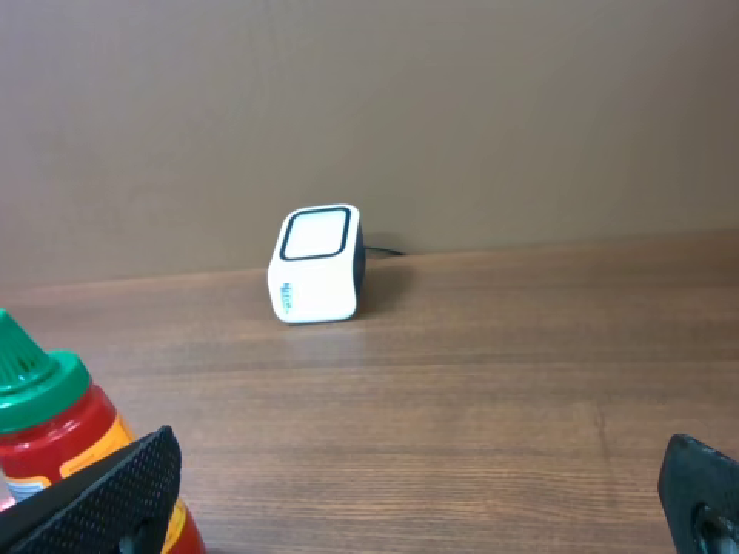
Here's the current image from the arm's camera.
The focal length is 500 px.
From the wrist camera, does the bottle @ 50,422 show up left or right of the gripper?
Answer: left
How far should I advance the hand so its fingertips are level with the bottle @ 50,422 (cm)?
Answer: 7.8 cm
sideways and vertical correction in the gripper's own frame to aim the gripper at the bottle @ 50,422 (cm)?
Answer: left 14.4 cm; down 6.1 cm
